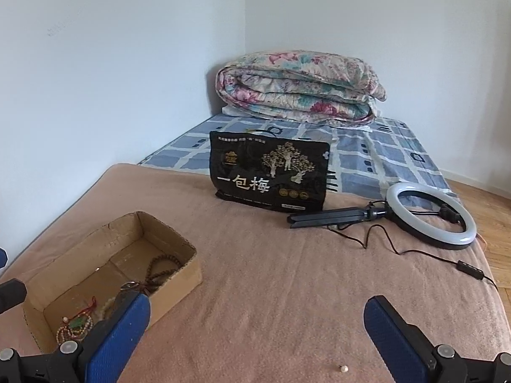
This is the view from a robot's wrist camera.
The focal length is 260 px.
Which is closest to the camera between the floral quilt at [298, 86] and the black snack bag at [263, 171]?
the black snack bag
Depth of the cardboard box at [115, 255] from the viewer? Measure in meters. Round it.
0.41 m
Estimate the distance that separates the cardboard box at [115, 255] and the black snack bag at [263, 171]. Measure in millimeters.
315 mm
